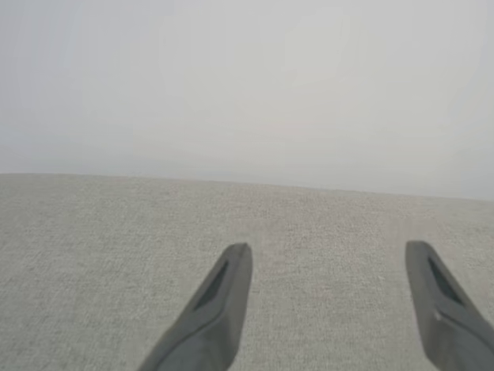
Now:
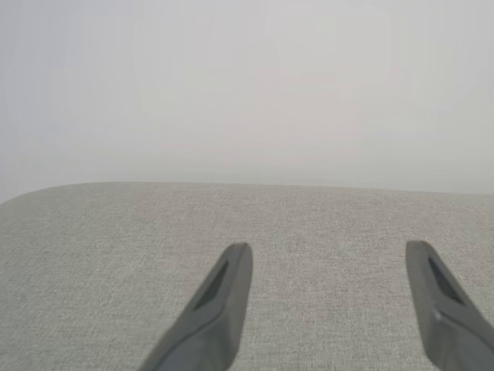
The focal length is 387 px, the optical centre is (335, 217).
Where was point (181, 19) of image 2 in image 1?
[108, 1]
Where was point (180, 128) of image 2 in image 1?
[108, 117]
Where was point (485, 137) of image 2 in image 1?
[426, 139]
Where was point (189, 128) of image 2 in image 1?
[117, 118]
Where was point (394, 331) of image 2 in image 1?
[301, 334]
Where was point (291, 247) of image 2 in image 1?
[205, 245]
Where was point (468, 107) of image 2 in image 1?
[409, 108]
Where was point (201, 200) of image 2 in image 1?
[116, 193]
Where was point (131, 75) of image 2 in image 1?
[52, 59]
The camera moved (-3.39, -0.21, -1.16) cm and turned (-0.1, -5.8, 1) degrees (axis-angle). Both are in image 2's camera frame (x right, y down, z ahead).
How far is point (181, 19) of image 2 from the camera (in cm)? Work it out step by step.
Match in image 1: (108, 1)
Lens distortion: too large to triangulate
Estimated depth ≈ 50.1 cm
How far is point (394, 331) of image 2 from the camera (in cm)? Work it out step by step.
Match in image 1: (301, 334)
Lens distortion: small
Without the rotation = (301, 334) rotated by (0.1, 5.8, -1) degrees = (342, 333)
Parallax in x = 342 − 394 = -52 px
Pixels from centre = 342 − 335 = 7 px
Depth = (focal length × move right − pixels from centre × move ahead) / parallax = (387 × (-3.39) − 7 × (-1.16)) / (-52) = (-1311.93 − (-8.12)) / (-52) = -1303.81 / (-52) = 25.1 cm
